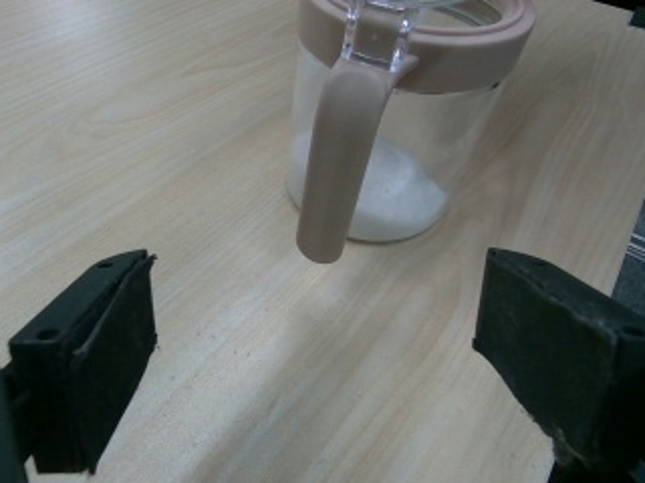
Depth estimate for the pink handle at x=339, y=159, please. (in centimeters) 12.9
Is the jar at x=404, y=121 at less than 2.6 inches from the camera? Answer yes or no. No.
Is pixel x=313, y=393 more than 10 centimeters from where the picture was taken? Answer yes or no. Yes.
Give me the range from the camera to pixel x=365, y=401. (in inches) 6.0
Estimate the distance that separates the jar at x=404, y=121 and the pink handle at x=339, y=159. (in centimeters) 3.7
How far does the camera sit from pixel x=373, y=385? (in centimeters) 15.7
